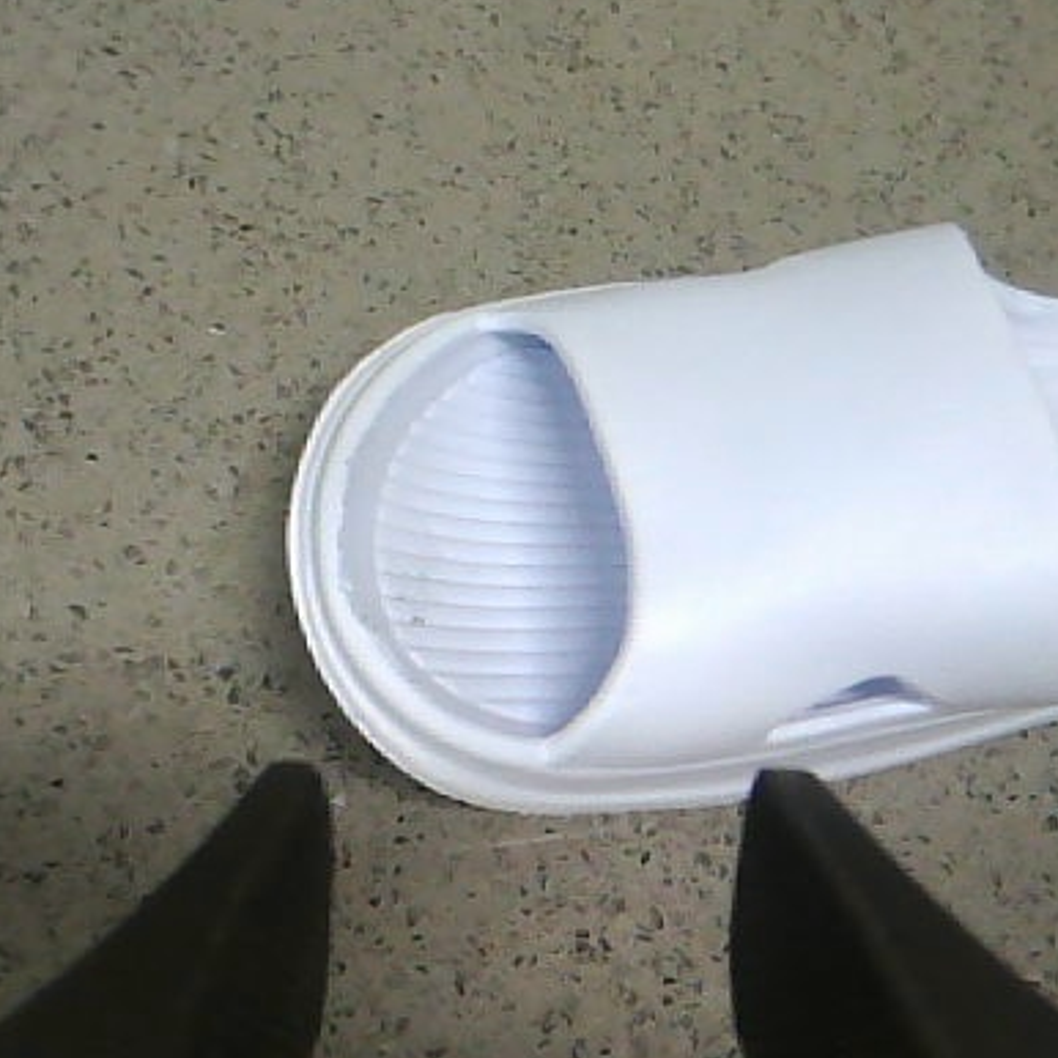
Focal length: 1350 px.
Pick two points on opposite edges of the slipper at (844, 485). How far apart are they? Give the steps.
True size ≈ 9.3 cm
Endpoints: (805, 255), (893, 762)
Apparent size = √((893 − 805)² + (762 − 255)²) = 515 px
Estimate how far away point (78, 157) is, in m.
0.262
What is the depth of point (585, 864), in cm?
23.0
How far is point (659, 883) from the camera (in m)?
0.232
